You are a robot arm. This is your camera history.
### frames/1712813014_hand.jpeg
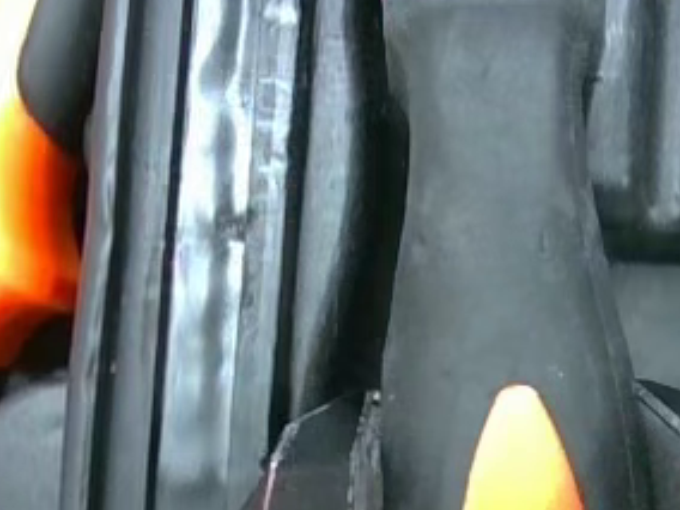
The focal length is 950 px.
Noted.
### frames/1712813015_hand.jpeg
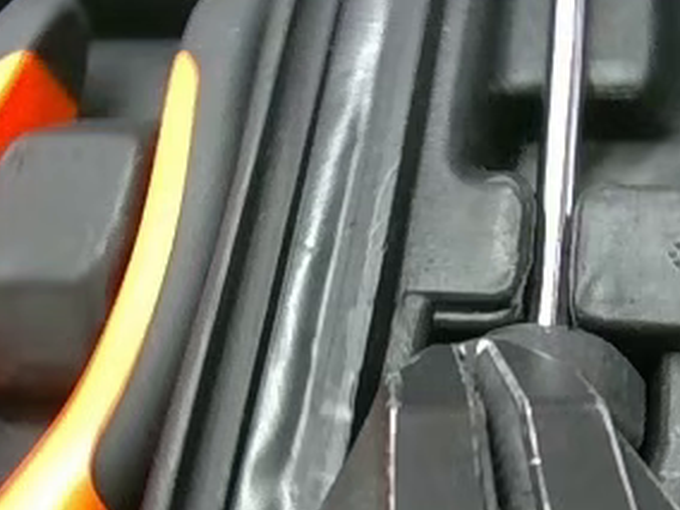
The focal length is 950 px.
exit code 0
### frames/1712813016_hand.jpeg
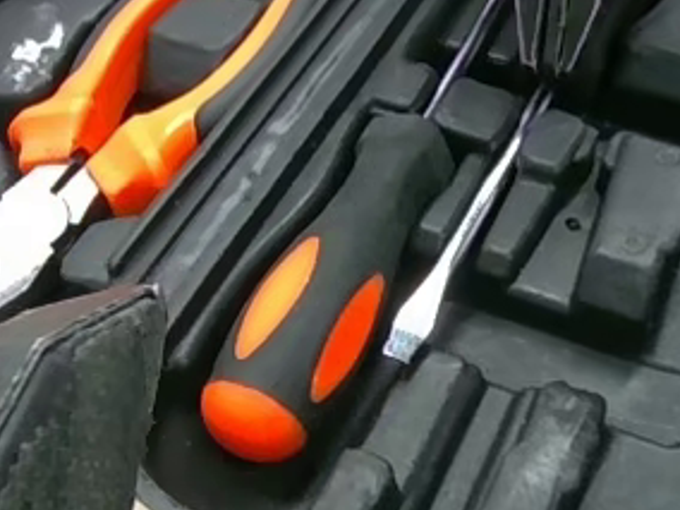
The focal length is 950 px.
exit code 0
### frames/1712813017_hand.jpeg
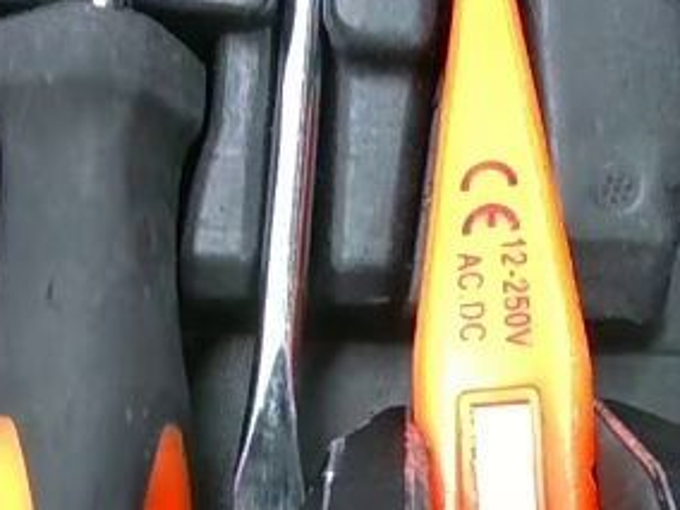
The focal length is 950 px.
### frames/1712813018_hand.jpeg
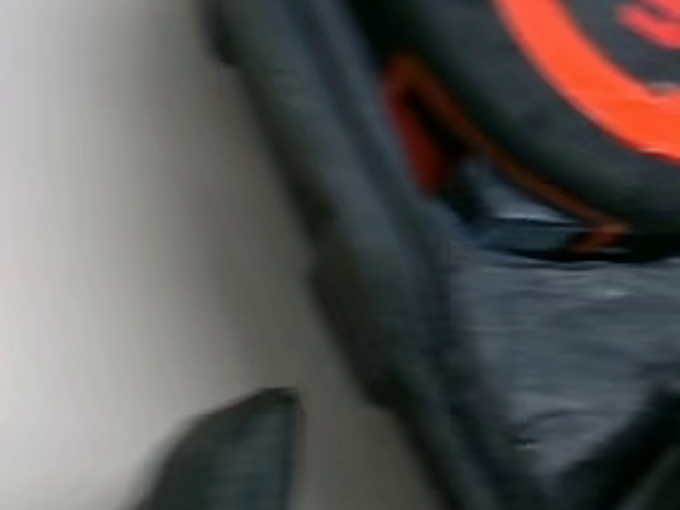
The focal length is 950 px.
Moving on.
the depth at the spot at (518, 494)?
about 0.093 metres
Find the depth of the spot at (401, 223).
about 0.101 metres
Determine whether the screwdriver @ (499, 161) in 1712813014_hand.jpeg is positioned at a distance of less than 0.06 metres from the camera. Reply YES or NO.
NO
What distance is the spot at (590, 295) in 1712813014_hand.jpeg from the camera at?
about 0.087 metres
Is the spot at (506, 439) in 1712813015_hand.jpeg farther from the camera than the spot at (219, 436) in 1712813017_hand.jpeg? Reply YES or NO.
NO
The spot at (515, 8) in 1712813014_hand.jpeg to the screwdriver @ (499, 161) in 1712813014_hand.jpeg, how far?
about 0.017 metres
